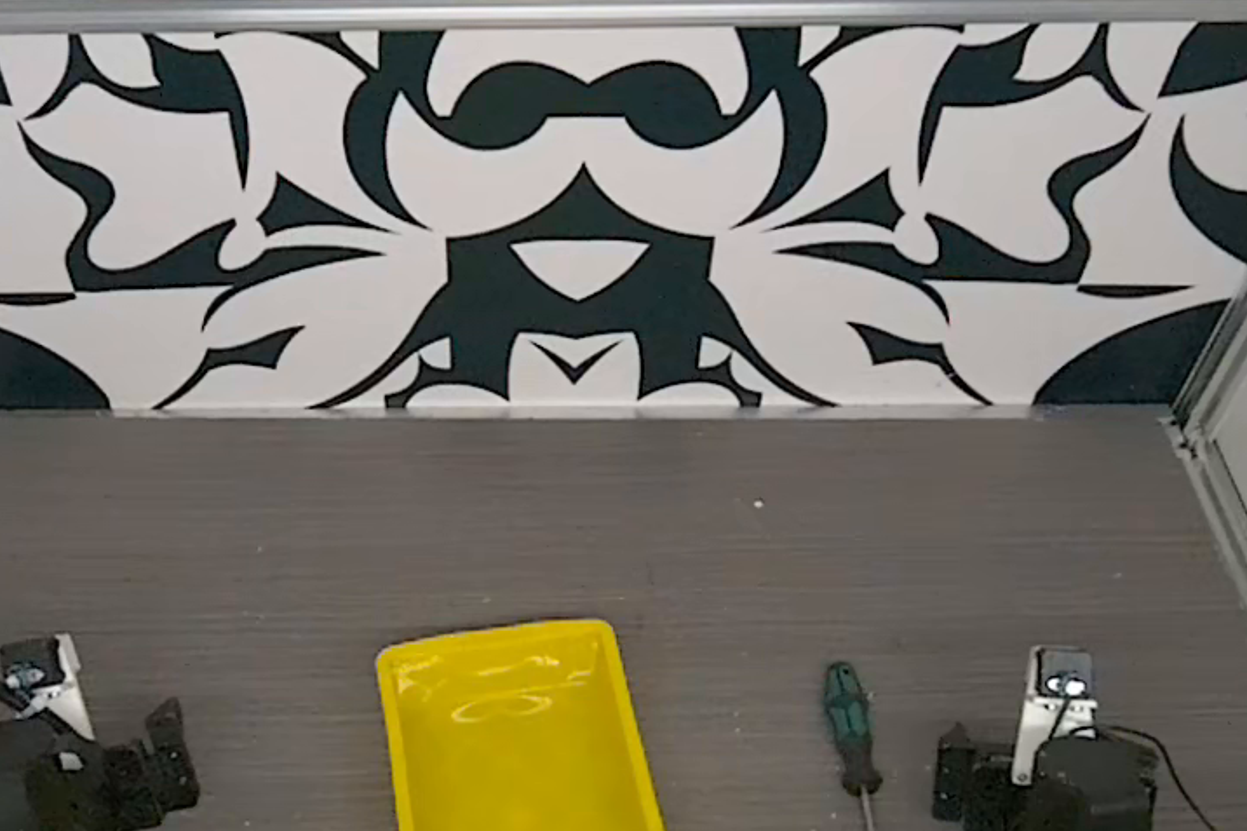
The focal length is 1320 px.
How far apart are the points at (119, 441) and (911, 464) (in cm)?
75.5
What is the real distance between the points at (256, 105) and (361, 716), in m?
0.49
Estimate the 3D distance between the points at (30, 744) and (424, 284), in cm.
58.3
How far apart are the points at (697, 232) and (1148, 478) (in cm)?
49.0
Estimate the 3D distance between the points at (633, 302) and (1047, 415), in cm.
42.1
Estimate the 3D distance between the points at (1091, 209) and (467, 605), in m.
0.63
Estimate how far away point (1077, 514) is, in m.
1.20
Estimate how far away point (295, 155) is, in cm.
107.3
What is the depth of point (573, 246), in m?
1.15
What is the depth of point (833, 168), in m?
1.09
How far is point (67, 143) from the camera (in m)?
1.06
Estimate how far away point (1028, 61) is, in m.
1.02
